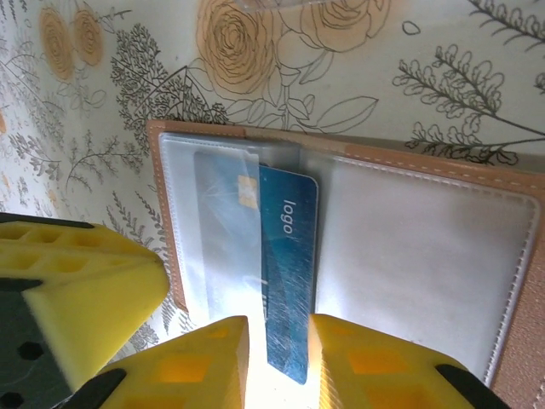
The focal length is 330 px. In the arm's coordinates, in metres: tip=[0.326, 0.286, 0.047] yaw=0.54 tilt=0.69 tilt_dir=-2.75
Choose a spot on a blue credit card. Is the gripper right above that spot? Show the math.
Blue credit card: at (289, 256)
Going straight down, the gripper lands at: (329, 286)
Error right in the image ≈ -0.014 m
Error up in the image ≈ 0.008 m
Image right, in the arm's axes = (cos(yaw), sin(yaw)) = (cos(0.54), sin(0.54)) = (0.858, 0.514)
Image up, in the arm's axes = (-sin(yaw), cos(yaw)) = (-0.514, 0.858)
Move = error right × image right + error up × image up = -0.014 × (0.858, 0.514) + 0.008 × (-0.514, 0.858) = (-0.016, 0.000) m
New position = tip + move = (0.326, 0.286) + (-0.016, 0.000) = (0.310, 0.286) m
Length of the move = √((-0.016)² + 0.000²) = 0.016 m
Lined up (within 0.02 m)? 0.016 < 0.02, so yes
